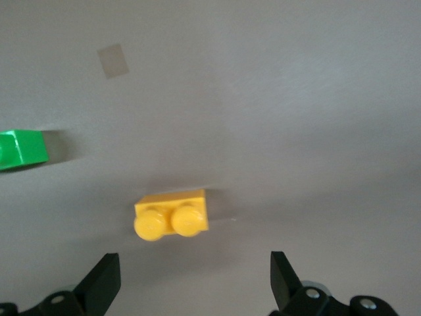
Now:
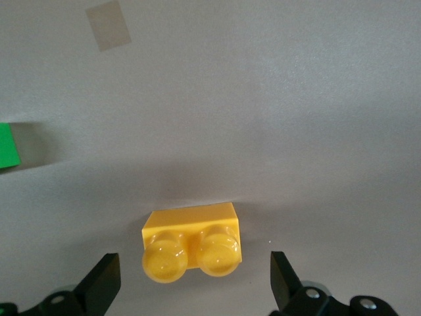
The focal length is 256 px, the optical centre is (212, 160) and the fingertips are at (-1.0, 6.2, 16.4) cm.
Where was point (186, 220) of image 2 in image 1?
[167, 199]
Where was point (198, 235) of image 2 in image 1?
[175, 208]
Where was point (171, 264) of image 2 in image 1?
[154, 225]
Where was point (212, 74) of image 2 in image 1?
[188, 94]
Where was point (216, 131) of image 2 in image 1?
[190, 135]
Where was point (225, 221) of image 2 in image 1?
[194, 199]
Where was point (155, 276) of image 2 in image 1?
[143, 233]
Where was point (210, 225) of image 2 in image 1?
[184, 202]
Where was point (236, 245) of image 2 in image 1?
[201, 216]
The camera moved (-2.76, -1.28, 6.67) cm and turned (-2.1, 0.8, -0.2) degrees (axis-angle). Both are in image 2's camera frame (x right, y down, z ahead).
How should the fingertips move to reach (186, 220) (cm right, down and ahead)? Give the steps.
Same point in image 1: (167, 199)
Lens distortion: small
Corrected for the turn = (167, 199) rotated by (2.1, -0.8, 0.2) degrees = (163, 189)
Shift in y = 189 − 220 = -31 px
Pixels from centre = 189 − 160 = 29 px
Depth = (focal length × move down − pixels from centre × move ahead) / shift = (256 × (-1.28) − 29 × 6.67) / (-31) = (-327.68 − 193.43) / (-31) = -521.11 / (-31) = 16.8 cm
Right of the camera = (x − centre x) × depth / focal length = (186 − 212) × 16.8 / 256 = -1.7 cm
Down from the camera = (y − centre y) × depth / focal length = (220 − 160) × 16.8 / 256 = 3.9 cm
Offset = (right, down, depth) − fingertips = (-1.7, 3.9, 16.8) − (-1.0, 6.2, 16.4) = (-0.7, -2.3, 0.4) cm
Between the fingers? no
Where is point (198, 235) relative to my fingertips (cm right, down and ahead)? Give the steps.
Same point in image 1: (175, 208)
Lens distortion: small
Corrected for the turn = (175, 208) rotated by (2.1, -0.8, 0.2) degrees = (171, 198)
Shift in y = 198 − 235 = -37 px
Pixels from centre = 198 − 160 = 38 px
Depth = (focal length × move down − pixels from centre × move ahead) / shift = (256 × (-1.28) − 38 × 6.67) / (-37) = (-327.68 − 253.46) / (-37) = -581.14 / (-37) = 15.7 cm
Right of the camera = (x − centre x) × depth / focal length = (198 − 212) × 15.7 / 256 = -0.9 cm
Down from the camera = (y − centre y) × depth / focal length = (235 − 160) × 15.7 / 256 = 4.6 cm
Offset = (right, down, depth) − fingertips = (-0.9, 4.6, 15.7) − (-1.0, 6.2, 16.4) = (0.1, -1.6, -0.7) cm
Between the fingers? maybe
